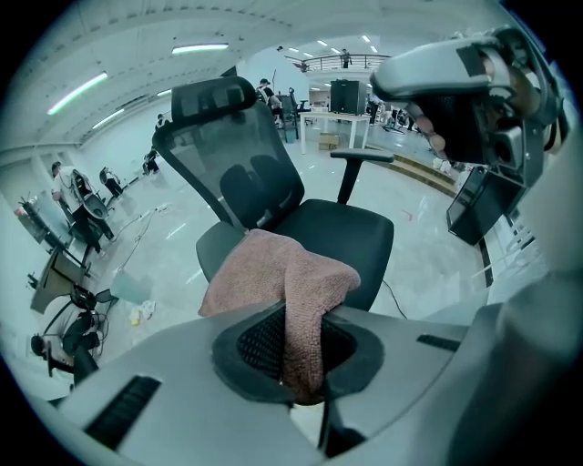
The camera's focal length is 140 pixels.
Which object has the greater depth, the spot at (343, 202) or the spot at (169, 258)? Tell me briefly.
That would be the spot at (169, 258).
Tell me how far into the scene the spot at (219, 151) sits, measured from the camera. I need it in centimetres. Tell me briefly.
The spot at (219, 151) sits about 44.9 cm away.
Ranking the spot at (379, 280) and the spot at (337, 135) by distance from the camera, which comes out farther? Tell me briefly.
The spot at (337, 135) is deeper.
How far away from the viewer does the spot at (370, 146) sit (centimetres)? Tell me briefly.
Looks like 225.1 cm.
Judging from the image, how far is the spot at (343, 202) from the spot at (379, 280) (centimetres)? Tell me briefly.
Estimated: 40.2 cm.
Say the depth of the spot at (177, 193). I need it in centimetres. Tell me briefly.
Close to 196.5 cm.
